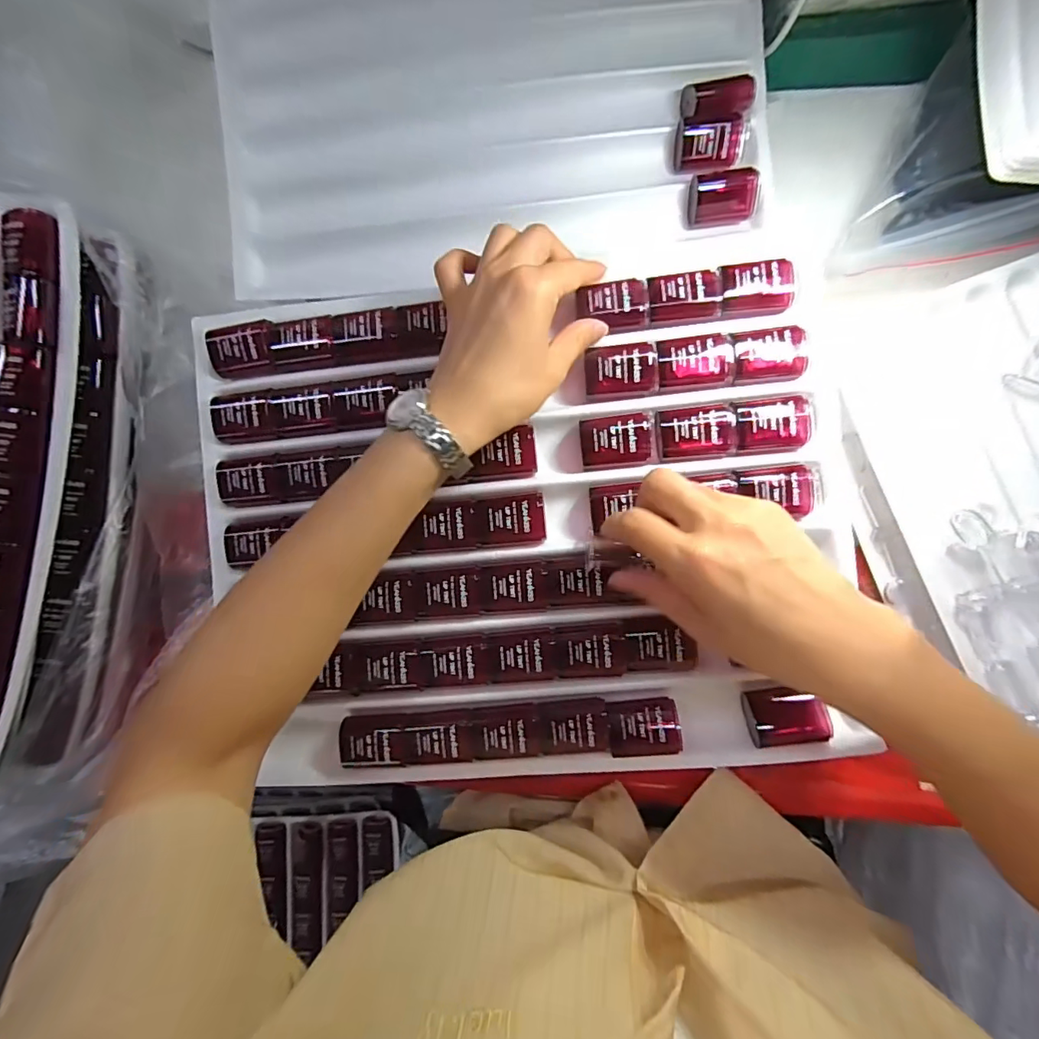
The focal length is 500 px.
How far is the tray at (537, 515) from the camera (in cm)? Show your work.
Opposite edges: (207, 537), (854, 537)
Physical size ≈ 39.3 cm
Apparent size = 854 - 207 = 647 px
Distance from the camera = focal length * physical size / apparent size = 500 * 39.3 / 647 = 30.4 cm
